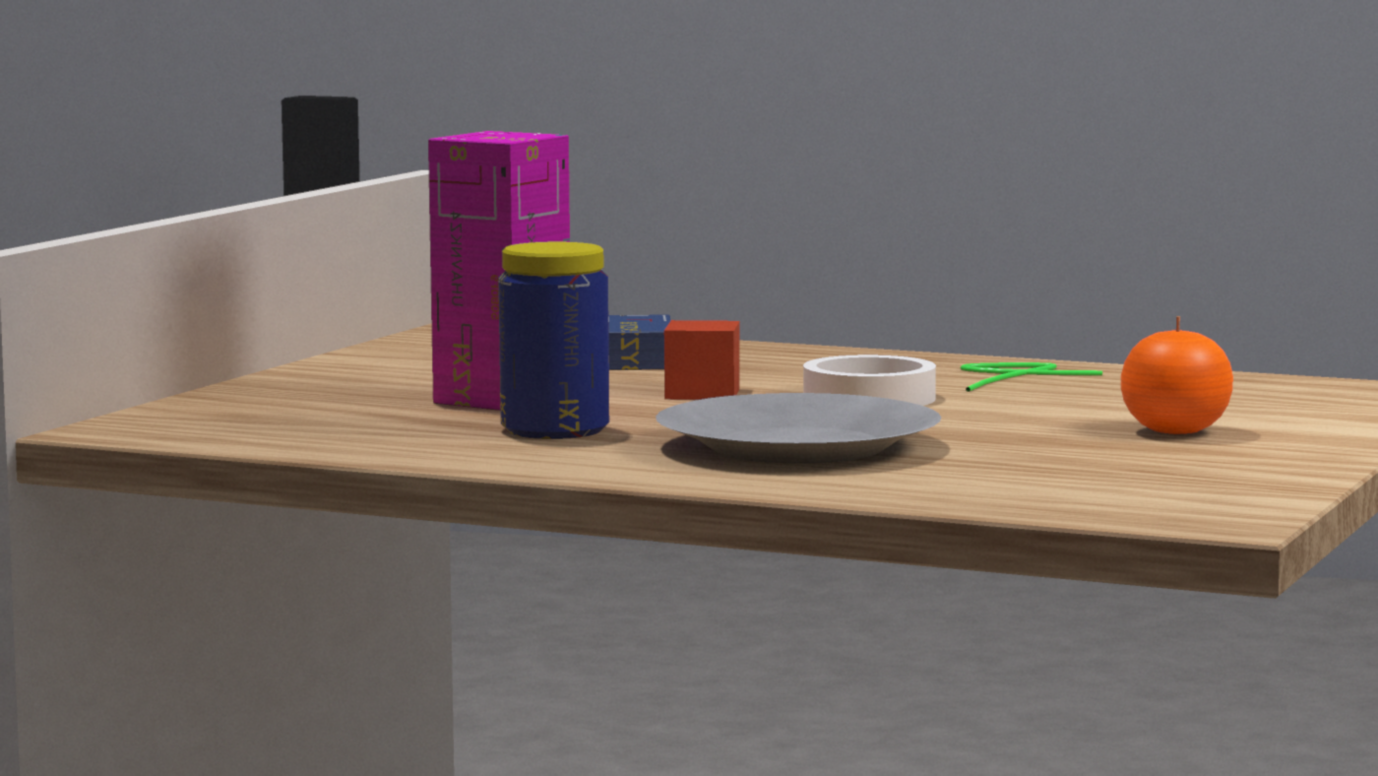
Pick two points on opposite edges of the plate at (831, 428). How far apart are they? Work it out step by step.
Physical span: about 16.9 cm
Edge pixels: (668, 428), (928, 428)
Apparent span = 928 - 668 = 260 px
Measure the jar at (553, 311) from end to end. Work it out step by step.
Physical span: about 13.0 cm
Edge pixels: (552, 242), (555, 438)
Apparent span = sqrt((555 - 552)^2 + (438 - 242)^2) = 196 px
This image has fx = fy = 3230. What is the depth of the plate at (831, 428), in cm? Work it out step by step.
Depth = focal length * physical span / apparent span = 3230 * 16.9 / 260 = 209.9 cm
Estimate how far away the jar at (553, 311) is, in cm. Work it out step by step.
Depth = focal length * physical span / apparent span = 3230 * 13.0 / 196 = 214.2 cm
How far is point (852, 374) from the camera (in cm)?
226.2
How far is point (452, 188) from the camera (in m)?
2.259
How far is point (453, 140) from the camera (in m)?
2.253
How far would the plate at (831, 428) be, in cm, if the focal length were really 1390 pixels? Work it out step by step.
Depth = focal length * physical span / apparent span = 1390 * 16.9 / 260 = 90.3 cm
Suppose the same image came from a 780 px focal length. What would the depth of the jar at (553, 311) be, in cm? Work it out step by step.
Depth = focal length * physical span / apparent span = 780 * 13.0 / 196 = 51.7 cm
